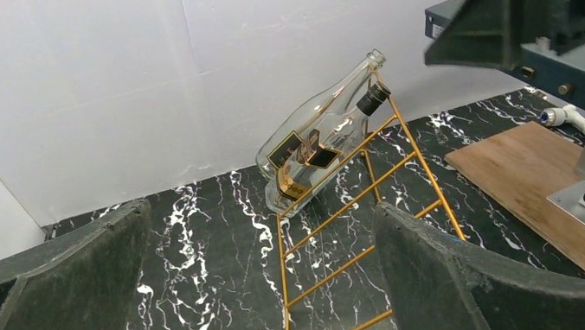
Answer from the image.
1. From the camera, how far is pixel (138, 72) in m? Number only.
0.627
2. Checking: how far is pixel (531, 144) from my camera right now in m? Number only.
0.759
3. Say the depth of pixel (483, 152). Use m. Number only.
0.756
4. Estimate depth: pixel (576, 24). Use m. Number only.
0.253
